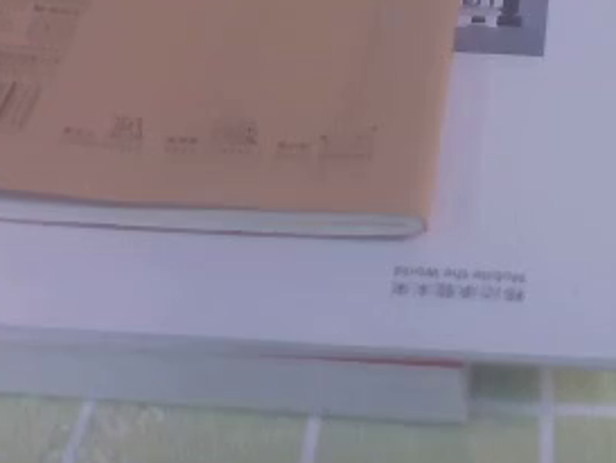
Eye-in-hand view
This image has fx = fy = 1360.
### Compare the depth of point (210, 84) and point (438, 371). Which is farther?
The farther one is point (210, 84).

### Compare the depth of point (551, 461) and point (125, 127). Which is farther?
The farther one is point (125, 127).

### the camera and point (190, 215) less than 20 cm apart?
No.

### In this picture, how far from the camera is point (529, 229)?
Around 28.7 cm.

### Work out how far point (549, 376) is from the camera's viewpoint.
That's 28.4 cm.

